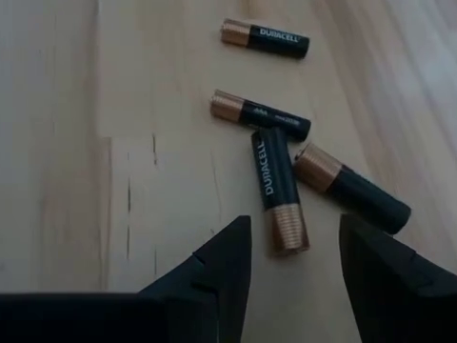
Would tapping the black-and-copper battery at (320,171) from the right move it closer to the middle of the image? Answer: yes
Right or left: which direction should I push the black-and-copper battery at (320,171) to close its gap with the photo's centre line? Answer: left
